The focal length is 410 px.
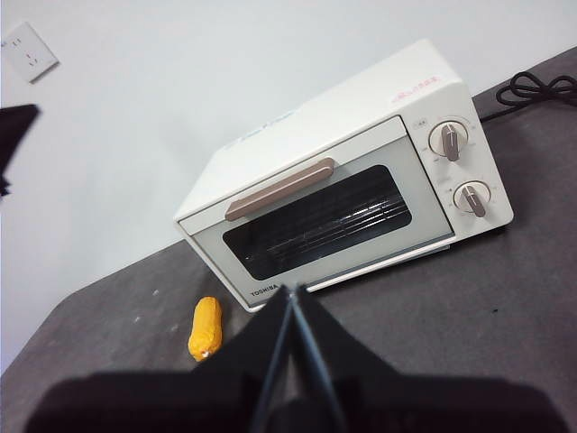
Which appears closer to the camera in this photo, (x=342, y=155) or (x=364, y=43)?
(x=342, y=155)

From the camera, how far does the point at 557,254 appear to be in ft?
1.377

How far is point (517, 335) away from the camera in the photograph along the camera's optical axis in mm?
374

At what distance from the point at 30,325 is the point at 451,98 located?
1276 mm

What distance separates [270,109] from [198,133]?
0.165 metres

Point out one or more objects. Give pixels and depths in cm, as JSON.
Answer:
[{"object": "bench", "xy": [505, 308], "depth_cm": 40.2}]

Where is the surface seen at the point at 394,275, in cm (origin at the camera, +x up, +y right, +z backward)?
(-7.7, 12.6, -51.8)

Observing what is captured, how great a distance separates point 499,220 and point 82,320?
0.880m

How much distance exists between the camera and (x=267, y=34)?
0.762 m

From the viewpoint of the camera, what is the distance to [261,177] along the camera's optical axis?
45.3 centimetres

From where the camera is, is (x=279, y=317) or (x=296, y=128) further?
(x=296, y=128)

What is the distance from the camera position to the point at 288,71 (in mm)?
794

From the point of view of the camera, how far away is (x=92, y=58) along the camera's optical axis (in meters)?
0.798

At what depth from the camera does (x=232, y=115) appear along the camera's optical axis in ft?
2.771

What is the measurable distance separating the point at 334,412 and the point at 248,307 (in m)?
0.507

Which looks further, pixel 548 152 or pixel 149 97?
pixel 149 97

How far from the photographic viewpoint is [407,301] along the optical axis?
1.551 ft

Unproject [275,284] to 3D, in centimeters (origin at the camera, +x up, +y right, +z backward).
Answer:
(-9.3, -2.7, -54.0)
